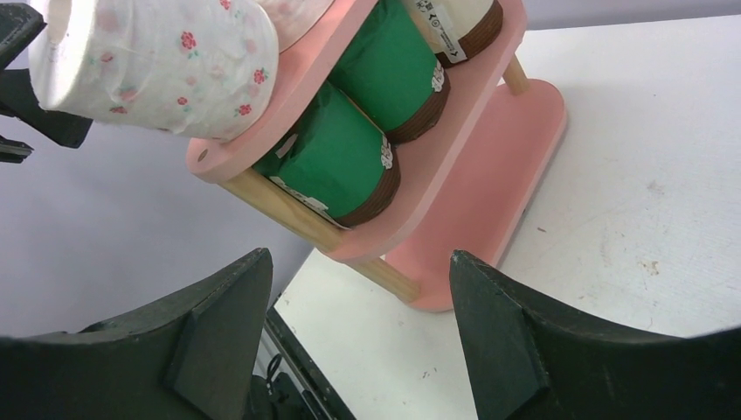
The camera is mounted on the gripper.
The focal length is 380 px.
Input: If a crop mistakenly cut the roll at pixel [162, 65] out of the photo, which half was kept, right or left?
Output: Right
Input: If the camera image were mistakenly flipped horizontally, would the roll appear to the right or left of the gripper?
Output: Right
